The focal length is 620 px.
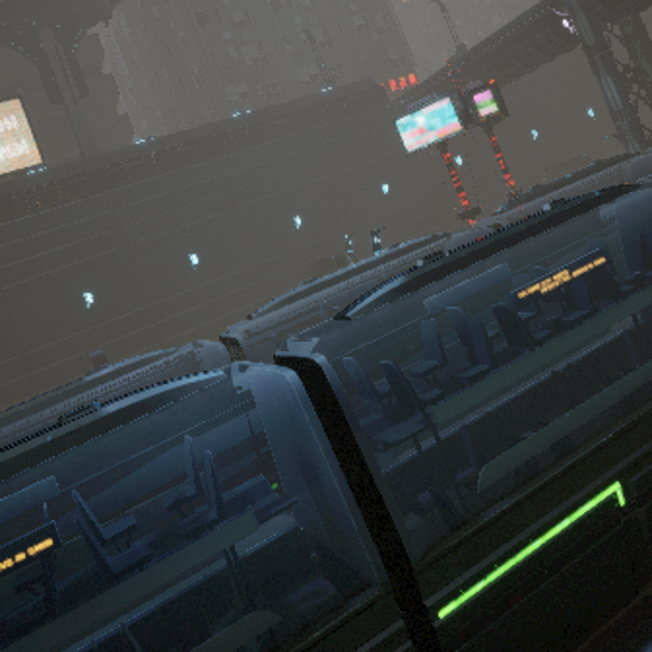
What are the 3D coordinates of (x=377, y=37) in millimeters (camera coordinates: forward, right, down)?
(46961, 4134, -23225)

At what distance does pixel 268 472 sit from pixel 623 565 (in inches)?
285

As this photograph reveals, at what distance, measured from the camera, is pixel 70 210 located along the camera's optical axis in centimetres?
2886

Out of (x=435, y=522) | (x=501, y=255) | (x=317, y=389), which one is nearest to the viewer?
(x=317, y=389)

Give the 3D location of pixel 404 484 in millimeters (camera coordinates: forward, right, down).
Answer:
(10012, 1142, 2267)

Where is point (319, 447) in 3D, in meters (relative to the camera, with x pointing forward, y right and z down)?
(7.85, -0.11, 1.38)

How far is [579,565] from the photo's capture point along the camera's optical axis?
9.11 meters

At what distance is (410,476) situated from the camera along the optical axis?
1103 centimetres

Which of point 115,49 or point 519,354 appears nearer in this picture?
point 519,354

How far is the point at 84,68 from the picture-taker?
132 ft

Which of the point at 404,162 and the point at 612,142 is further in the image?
the point at 612,142

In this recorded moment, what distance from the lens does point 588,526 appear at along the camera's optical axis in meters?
9.14

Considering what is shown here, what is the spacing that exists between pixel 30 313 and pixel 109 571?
24.4 meters

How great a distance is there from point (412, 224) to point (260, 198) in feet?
30.9

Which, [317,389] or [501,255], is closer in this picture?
[317,389]

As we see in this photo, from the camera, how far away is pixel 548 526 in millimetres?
8836

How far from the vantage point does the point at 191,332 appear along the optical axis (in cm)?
3129

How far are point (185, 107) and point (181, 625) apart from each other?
42432 mm

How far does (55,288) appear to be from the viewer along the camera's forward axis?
28.8m

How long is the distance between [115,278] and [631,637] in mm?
26073

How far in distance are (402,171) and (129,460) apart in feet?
89.7

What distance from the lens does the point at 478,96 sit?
22.9m

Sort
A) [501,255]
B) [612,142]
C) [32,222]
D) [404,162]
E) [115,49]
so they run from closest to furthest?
[501,255], [32,222], [404,162], [612,142], [115,49]
